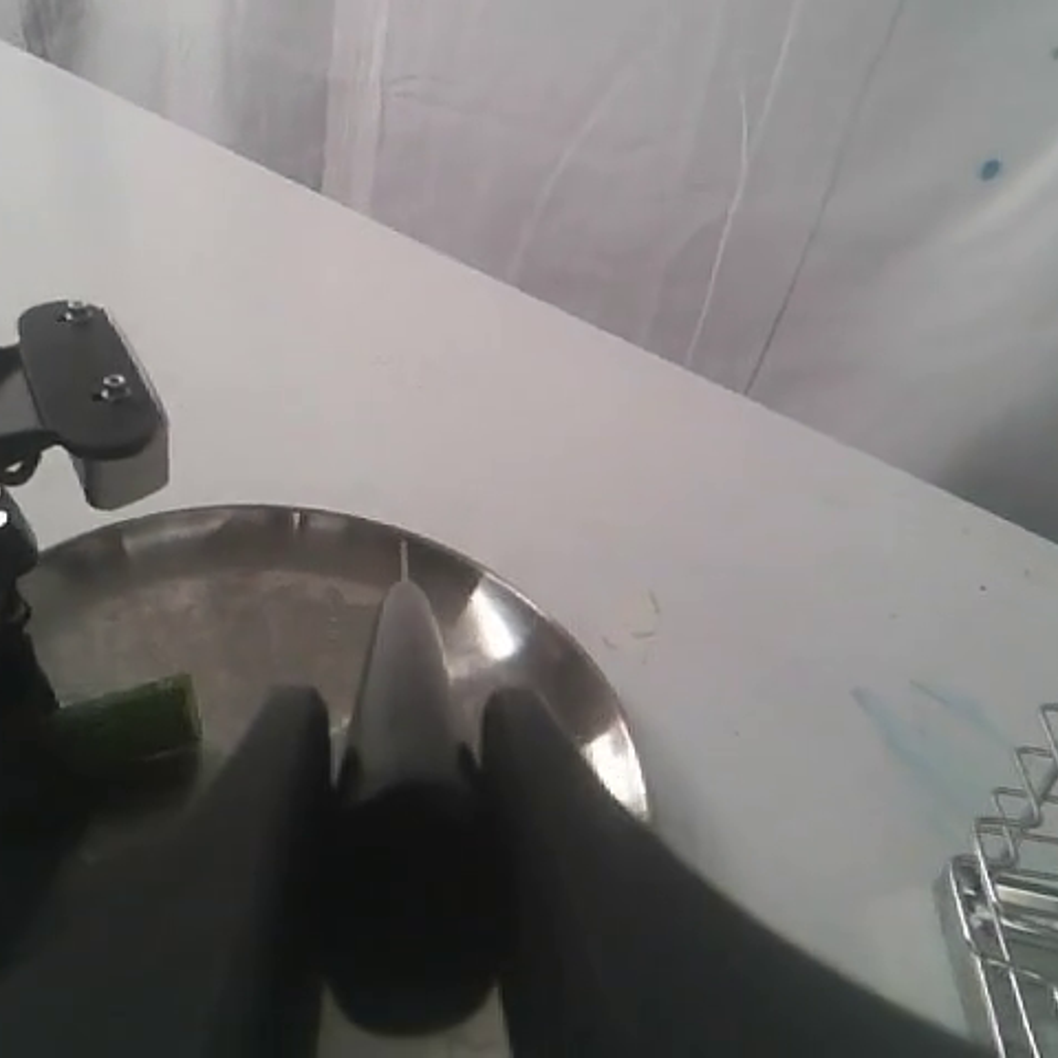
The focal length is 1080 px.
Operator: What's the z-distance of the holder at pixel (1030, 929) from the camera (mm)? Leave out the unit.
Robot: 385
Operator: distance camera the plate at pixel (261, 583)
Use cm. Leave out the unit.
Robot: 44.4
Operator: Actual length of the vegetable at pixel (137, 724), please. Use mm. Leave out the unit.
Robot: 44
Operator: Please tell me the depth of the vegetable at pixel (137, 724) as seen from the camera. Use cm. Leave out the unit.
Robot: 35.8
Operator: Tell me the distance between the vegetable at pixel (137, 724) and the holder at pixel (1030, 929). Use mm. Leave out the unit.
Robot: 319
